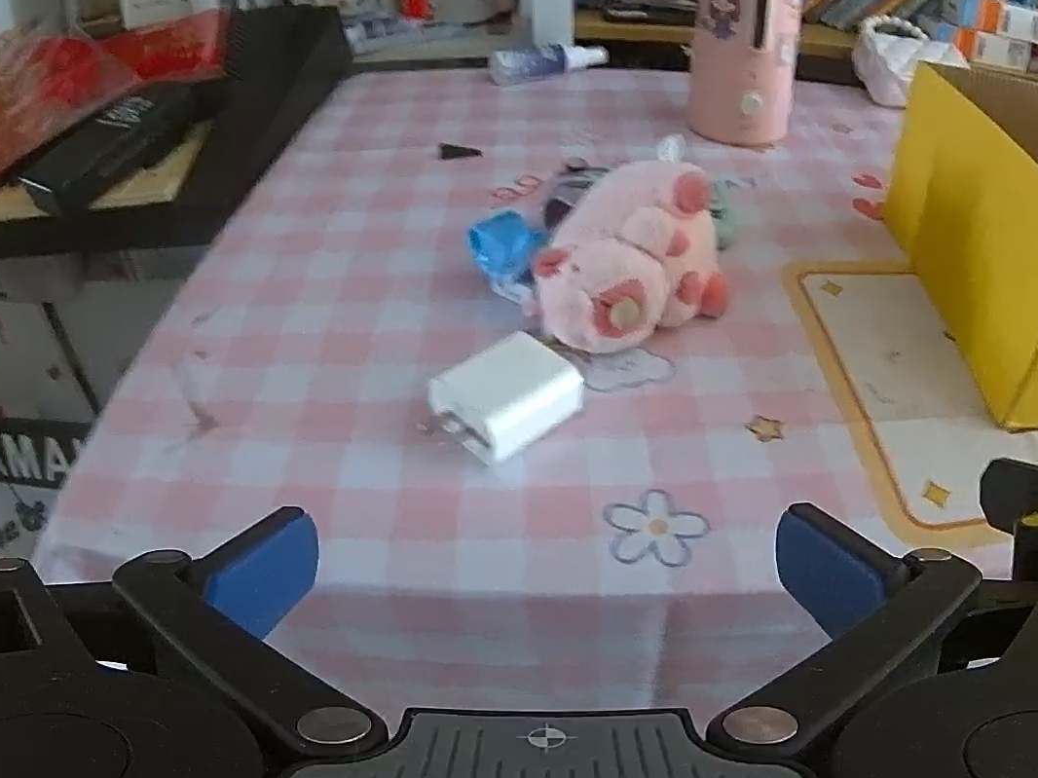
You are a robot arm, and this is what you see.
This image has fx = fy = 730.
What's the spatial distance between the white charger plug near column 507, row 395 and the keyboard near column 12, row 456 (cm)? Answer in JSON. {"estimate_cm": 93.6}
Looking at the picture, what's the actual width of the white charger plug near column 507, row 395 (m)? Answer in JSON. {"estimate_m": 0.059}
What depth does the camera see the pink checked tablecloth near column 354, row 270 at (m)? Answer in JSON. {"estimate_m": 0.419}
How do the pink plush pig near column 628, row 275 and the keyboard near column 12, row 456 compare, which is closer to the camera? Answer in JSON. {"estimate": "pink plush pig"}
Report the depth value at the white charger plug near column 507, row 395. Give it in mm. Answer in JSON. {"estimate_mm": 299}
